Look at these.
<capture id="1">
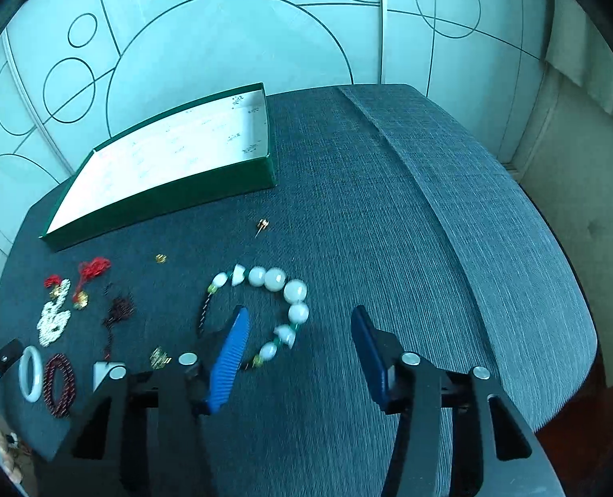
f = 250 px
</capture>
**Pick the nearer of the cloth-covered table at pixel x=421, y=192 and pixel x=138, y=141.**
the cloth-covered table at pixel x=421, y=192

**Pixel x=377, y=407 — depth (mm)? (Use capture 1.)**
about 113 mm

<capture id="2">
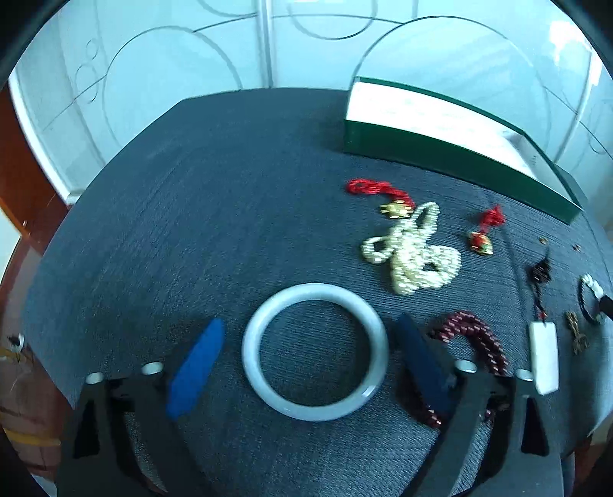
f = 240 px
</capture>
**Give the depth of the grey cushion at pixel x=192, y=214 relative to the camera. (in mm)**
about 167 mm

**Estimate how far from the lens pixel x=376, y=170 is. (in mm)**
about 191 mm

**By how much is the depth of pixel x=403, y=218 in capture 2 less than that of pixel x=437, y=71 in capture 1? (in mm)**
236 mm

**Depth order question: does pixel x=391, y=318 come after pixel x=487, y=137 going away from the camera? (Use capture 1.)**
no

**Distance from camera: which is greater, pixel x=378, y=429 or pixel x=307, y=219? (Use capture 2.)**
pixel x=307, y=219

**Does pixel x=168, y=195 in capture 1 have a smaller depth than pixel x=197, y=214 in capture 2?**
no

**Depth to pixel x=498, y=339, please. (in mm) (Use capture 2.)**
about 105 mm

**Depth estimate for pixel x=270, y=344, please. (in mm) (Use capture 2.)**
about 114 mm

